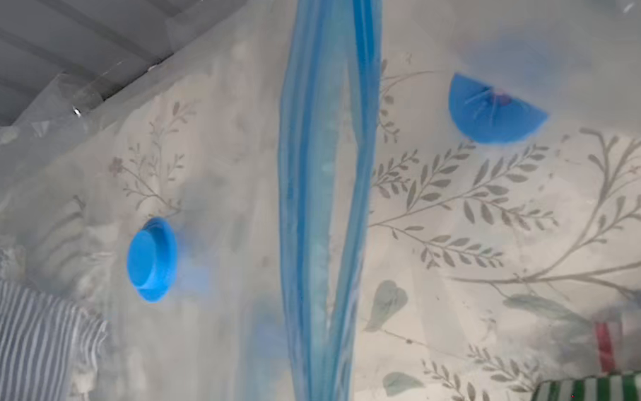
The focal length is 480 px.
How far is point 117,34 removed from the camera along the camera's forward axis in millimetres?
399

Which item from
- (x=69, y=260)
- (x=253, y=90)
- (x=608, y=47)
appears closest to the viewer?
(x=608, y=47)

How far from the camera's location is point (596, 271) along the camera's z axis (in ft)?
0.707

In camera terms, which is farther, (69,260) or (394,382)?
(69,260)

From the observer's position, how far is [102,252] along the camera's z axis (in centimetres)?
40.3

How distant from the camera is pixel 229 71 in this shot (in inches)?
14.23

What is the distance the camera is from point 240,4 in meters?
0.365

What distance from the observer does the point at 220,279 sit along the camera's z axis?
13.01 inches

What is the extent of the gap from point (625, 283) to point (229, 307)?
23.0cm

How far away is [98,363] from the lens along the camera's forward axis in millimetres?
379

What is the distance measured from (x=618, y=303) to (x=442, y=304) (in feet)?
0.260

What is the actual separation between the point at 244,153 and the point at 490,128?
0.170 m

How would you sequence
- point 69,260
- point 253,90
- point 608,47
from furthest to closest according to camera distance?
1. point 69,260
2. point 253,90
3. point 608,47

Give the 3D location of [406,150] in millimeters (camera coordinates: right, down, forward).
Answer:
(50, -27, 275)

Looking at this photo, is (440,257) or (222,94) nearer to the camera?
(440,257)

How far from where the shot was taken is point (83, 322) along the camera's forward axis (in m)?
0.396

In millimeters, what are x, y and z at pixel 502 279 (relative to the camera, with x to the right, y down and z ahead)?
(91, 36, 236)

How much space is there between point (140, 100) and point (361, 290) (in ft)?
0.856

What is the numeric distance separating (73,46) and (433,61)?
0.305m

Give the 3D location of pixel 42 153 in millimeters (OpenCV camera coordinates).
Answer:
(-279, -44, 479)

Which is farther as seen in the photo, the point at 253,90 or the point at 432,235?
the point at 253,90

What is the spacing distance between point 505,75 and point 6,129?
479 mm

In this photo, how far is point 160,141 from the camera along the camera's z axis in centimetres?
39.0
